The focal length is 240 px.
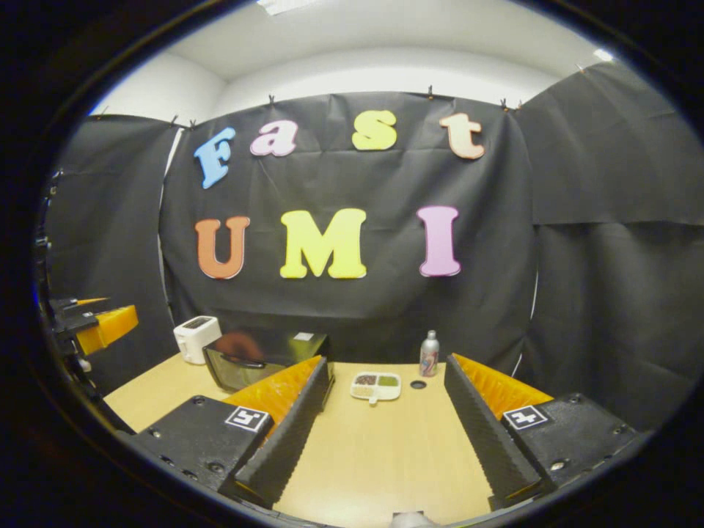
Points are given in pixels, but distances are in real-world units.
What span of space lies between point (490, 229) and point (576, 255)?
1.241 ft

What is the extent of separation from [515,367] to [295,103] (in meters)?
1.883

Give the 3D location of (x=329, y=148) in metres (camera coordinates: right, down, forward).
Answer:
(-0.118, -0.596, 0.946)

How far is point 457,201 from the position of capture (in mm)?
813

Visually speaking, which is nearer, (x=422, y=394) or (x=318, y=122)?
(x=422, y=394)

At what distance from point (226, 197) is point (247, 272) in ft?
1.407

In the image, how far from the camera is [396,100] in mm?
879

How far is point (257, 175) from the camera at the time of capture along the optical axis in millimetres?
943

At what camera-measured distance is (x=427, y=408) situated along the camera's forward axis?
515 mm

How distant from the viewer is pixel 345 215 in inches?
35.99

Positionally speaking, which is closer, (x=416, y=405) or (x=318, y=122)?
(x=416, y=405)

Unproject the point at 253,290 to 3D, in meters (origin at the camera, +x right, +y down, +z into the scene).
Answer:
(-0.421, 0.121, 0.923)

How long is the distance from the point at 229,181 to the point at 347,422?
3.912 ft

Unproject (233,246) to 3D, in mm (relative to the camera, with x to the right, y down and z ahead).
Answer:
(-525, -87, 934)

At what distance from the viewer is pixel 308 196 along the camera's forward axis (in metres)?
0.953

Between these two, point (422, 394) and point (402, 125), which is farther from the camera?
point (402, 125)

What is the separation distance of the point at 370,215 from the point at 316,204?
9.36 inches

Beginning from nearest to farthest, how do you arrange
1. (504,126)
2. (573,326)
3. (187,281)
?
1. (573,326)
2. (504,126)
3. (187,281)

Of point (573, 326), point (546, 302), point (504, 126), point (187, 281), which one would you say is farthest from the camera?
point (187, 281)

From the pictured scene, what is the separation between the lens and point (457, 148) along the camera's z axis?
2.715 feet

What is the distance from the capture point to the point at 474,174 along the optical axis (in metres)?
0.800

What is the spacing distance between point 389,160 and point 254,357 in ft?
3.127

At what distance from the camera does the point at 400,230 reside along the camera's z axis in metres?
0.863
